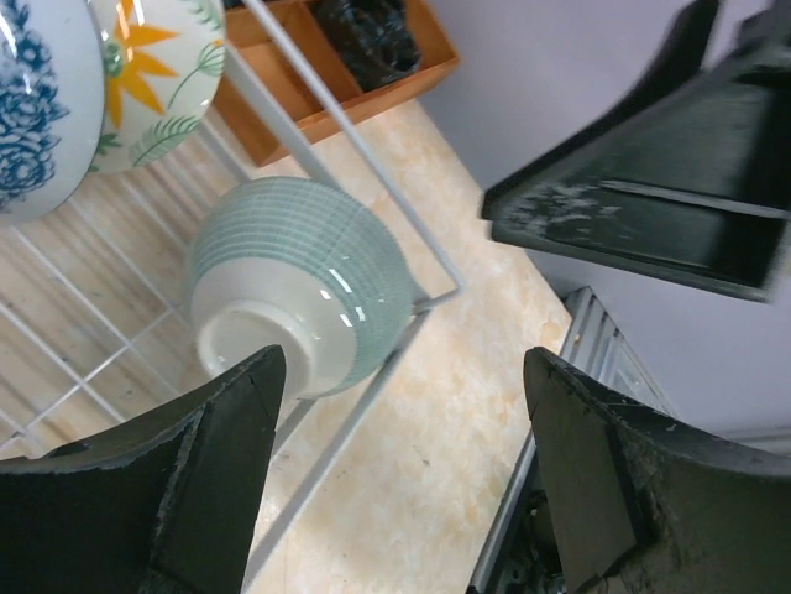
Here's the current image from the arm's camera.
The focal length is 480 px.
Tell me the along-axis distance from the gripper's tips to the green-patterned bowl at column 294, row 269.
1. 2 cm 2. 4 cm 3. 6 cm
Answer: 3. 6 cm
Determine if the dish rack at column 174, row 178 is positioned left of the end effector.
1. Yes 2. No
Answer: 1. Yes
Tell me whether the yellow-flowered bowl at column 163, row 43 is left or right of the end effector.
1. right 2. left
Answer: 2. left
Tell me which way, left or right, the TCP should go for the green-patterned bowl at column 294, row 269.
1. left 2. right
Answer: 1. left
